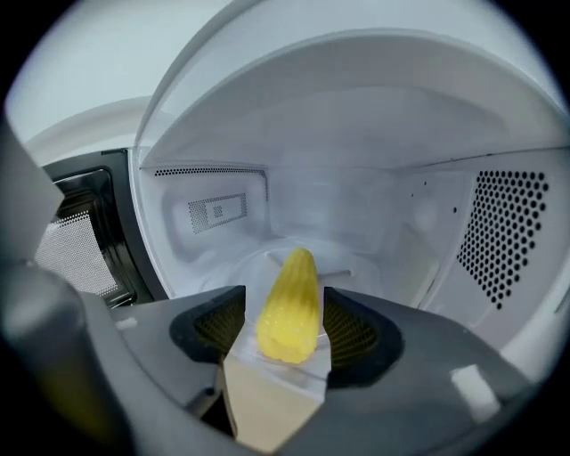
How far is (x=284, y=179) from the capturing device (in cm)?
31.4

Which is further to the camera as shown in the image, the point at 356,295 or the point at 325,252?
the point at 325,252

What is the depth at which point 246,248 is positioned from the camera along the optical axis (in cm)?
29.4

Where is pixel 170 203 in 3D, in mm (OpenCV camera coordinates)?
(-156, -29, 149)

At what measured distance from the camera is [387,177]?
192 mm

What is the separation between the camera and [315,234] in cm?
32.1

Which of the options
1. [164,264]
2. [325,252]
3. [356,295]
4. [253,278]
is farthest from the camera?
[325,252]

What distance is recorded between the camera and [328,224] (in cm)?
30.1

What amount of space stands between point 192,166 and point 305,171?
214mm

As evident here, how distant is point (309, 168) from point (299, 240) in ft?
0.548

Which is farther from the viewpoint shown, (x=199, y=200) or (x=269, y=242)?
(x=269, y=242)

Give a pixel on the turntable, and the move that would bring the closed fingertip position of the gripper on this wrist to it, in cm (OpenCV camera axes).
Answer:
[361, 268], offset (14.2, 2.5, 10.8)

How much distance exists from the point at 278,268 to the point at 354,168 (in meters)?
0.229

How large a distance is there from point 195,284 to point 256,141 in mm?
230

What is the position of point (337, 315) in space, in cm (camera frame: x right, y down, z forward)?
(2.9, 5.1, 6.4)

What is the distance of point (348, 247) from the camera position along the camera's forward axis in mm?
276

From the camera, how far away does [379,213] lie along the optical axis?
0.224 m

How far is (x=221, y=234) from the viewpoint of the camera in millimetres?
263
